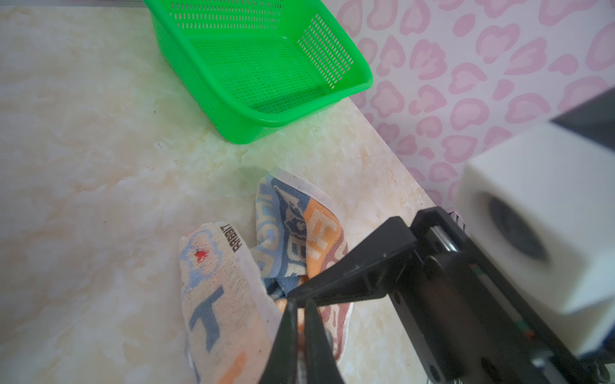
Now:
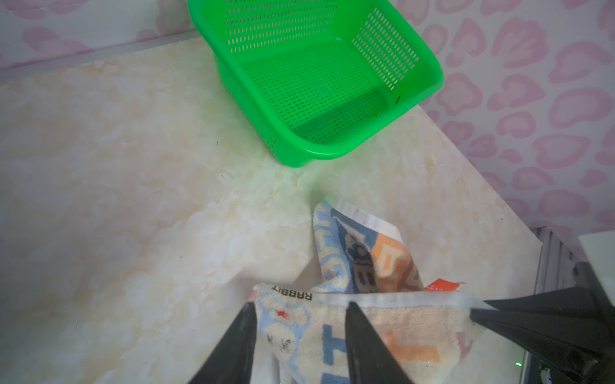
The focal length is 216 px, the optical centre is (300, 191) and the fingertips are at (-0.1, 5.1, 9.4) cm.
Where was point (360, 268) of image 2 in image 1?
[295, 240]
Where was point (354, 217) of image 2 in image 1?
[290, 183]
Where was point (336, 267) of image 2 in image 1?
[268, 231]
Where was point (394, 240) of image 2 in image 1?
[326, 208]
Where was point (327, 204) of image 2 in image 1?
[269, 175]
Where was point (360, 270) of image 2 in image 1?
[295, 243]
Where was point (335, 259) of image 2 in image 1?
[269, 225]
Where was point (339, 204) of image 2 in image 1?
[279, 174]
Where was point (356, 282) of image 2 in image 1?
[287, 250]
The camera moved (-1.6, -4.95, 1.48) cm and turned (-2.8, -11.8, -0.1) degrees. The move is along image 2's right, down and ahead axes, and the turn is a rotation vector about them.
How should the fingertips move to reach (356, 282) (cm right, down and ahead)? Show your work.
Same point in image 1: (287, 250)
Lens distortion: small
Corrected for the turn = (287, 250) rotated by (2.8, 11.8, 0.1) degrees = (332, 239)
Parallax in y = 239 - 282 = -43 px
Pixels from centre = 239 - 191 = 48 px
Depth = (focal length × move down - pixels from centre × move ahead) / parallax = (216 × (-4.95) - 48 × 1.48) / (-43) = (-1069.2 - 71.04) / (-43) = -1140.24 / (-43) = 26.5 cm
Right of the camera ≈ 6.8 cm
Down from the camera ≈ 10.5 cm
From the fingertips = (right, down, depth) - fingertips = (6.8, 10.5, 26.5) - (-0.1, 5.1, 9.4) = (6.9, 5.4, 17.1) cm
If I closed now, would that point be between the fingertips? no
